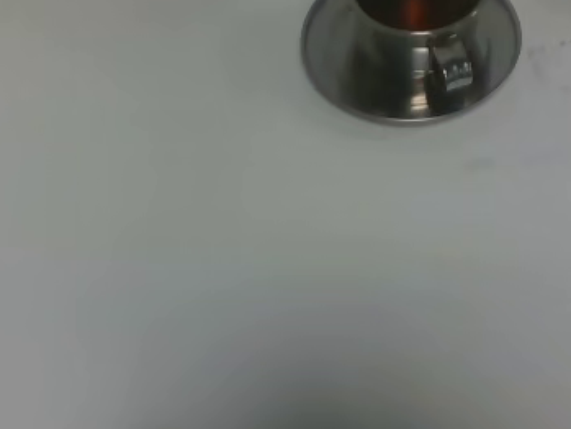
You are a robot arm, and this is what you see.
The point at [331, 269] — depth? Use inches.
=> Approximately 15.7 inches
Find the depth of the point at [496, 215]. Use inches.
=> Approximately 16.0 inches
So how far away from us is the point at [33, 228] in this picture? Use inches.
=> Approximately 16.6 inches
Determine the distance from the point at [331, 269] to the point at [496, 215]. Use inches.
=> Approximately 2.8 inches
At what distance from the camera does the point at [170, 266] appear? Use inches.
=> Approximately 16.0 inches
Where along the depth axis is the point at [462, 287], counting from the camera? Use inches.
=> Approximately 15.3 inches
